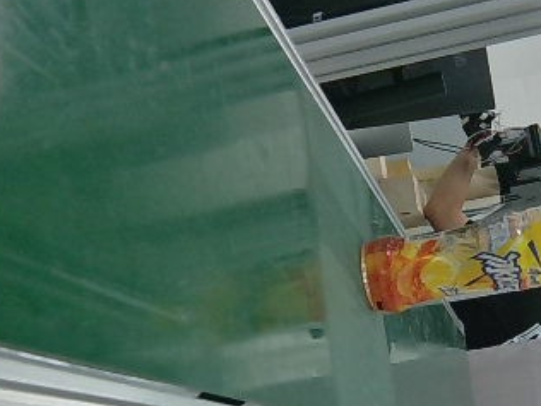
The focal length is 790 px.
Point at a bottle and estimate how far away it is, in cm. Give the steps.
Location: (536, 247)
Endpoints: (488, 223), (500, 289)
Size in the image = √((500 - 488)² + (289 - 223)²) = 67 px
True size ≈ 5.9 cm
Distance from the camera = focal length · true size / size in the image = 790 · 5.9 / 67 = 69.6 cm
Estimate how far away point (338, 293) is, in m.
0.559
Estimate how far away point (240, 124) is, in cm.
39.7
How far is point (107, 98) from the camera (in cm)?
25.9
